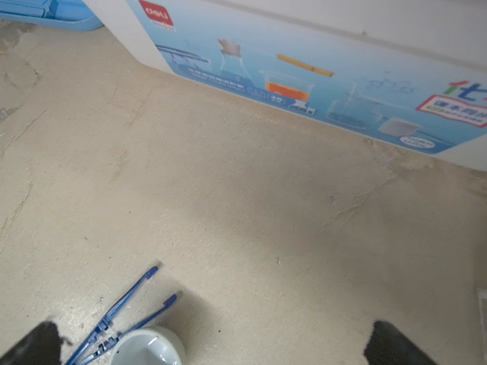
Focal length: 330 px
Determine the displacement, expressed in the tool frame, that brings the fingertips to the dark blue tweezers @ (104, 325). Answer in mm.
Using the gripper's own axes, the move from the fingertips to the dark blue tweezers @ (104, 325) is 74 millimeters left, 107 millimeters down and 91 millimeters forward.
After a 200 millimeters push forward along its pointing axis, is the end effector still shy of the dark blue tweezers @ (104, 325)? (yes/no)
No.
